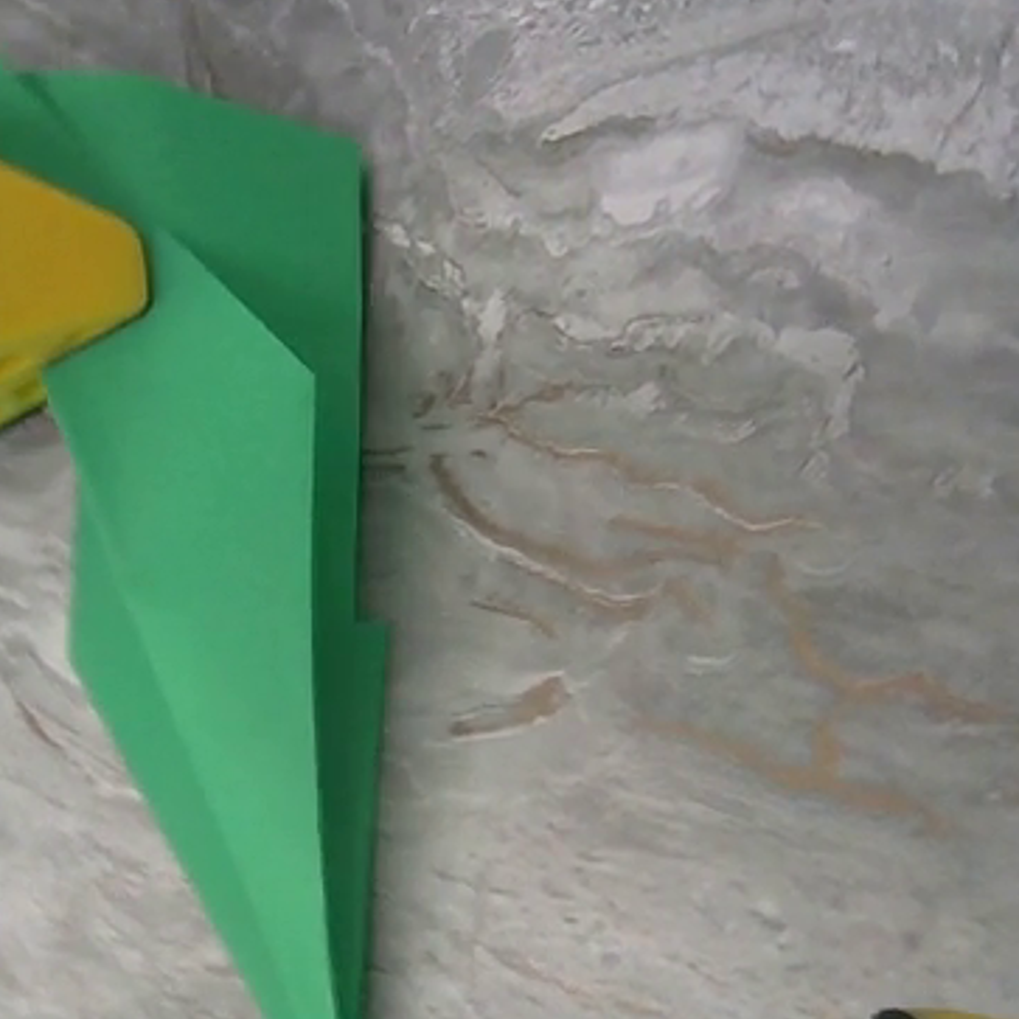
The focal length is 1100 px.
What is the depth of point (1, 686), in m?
0.284
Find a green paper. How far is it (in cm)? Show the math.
Pixel: (225, 652)
Opposite edges: (134, 78), (364, 998)
Size in pixels = √((364 − 134)² + (998 − 78)²) = 948 px
True size ≈ 17.6 cm
Distance from the camera = focal length × true size / size in pixels = 1100 × 17.6 / 948 = 20.4 cm
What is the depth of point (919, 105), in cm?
15.6
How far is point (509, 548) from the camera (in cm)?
19.1
